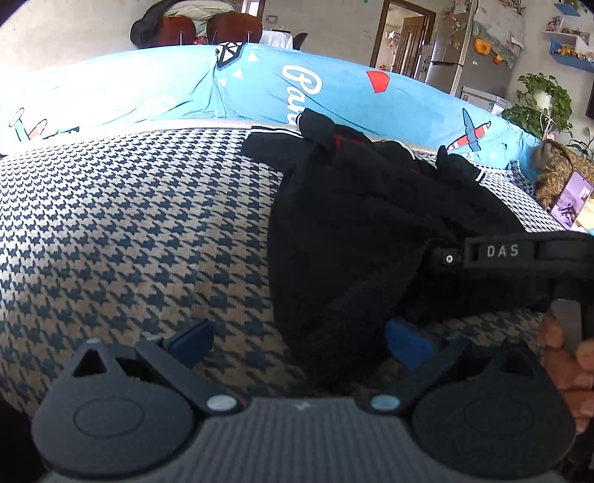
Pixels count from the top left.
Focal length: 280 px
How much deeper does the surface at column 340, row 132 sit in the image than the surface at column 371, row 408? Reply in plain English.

The surface at column 340, row 132 is farther by 31.4 cm.

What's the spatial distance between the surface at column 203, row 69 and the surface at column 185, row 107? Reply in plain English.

I get 8.5 cm.

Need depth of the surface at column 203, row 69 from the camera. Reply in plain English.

42.3 cm or so.

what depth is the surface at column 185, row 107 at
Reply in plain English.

About 44.9 cm from the camera.

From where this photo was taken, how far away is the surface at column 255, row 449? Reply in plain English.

Estimated at 4.5 cm.

